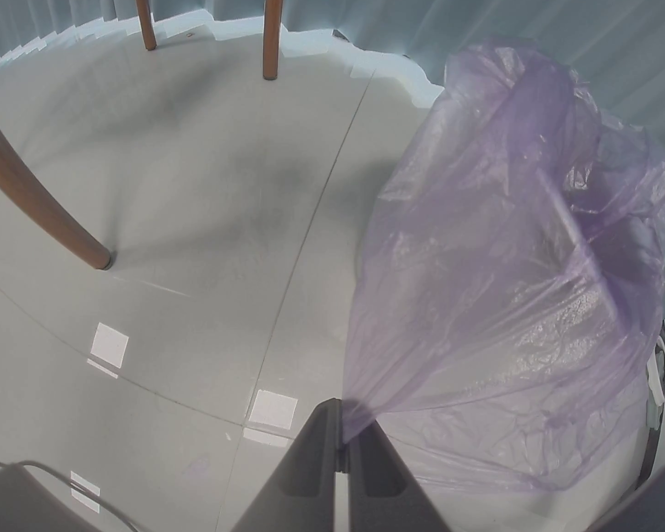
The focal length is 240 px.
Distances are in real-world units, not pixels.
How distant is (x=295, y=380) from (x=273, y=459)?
97 millimetres

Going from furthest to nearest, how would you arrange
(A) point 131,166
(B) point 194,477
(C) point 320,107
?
(C) point 320,107 > (A) point 131,166 > (B) point 194,477

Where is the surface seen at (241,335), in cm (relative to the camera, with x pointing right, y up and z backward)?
(-10.1, -7.6, -24.7)

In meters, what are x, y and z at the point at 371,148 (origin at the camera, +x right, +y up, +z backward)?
(0.065, 0.202, -0.383)

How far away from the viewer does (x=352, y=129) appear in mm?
388

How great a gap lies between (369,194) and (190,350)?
0.314 metres

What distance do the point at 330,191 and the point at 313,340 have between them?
205 millimetres

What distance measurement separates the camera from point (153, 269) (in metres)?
0.243

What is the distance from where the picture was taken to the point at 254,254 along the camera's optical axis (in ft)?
0.916

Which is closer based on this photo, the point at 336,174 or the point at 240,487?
the point at 240,487

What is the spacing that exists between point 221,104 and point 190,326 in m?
0.361

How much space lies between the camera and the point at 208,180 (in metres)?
0.294

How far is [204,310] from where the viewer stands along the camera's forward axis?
245 mm

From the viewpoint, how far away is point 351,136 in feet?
1.253

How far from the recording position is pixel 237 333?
24.7 centimetres

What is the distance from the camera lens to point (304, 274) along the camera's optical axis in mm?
287

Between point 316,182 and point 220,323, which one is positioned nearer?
point 220,323

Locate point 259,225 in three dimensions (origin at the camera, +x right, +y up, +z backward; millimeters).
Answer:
(-91, 52, -293)

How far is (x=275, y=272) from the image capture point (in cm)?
27.9

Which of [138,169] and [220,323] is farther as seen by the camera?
[138,169]

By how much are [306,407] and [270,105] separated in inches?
18.19

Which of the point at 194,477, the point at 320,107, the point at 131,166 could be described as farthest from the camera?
the point at 320,107

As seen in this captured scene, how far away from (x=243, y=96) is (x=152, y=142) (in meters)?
0.176
